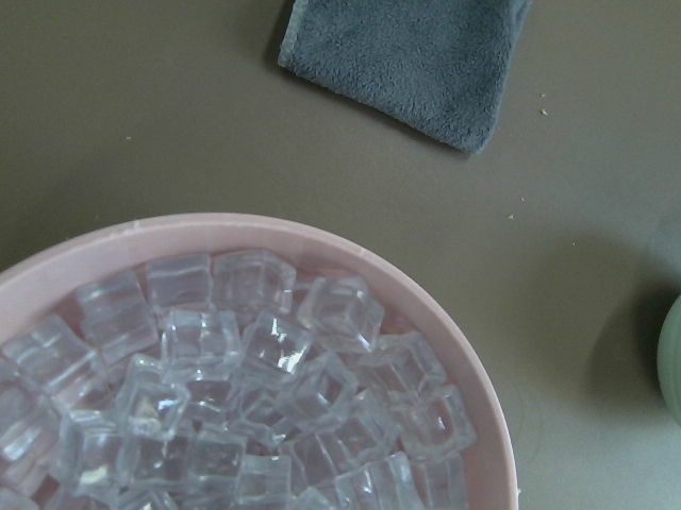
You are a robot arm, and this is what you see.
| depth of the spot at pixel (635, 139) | 31.8 centimeters |
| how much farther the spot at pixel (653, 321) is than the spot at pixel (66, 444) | 14.7 centimeters |
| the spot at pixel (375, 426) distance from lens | 19.1 centimeters |
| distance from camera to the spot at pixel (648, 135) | 32.1 centimeters |
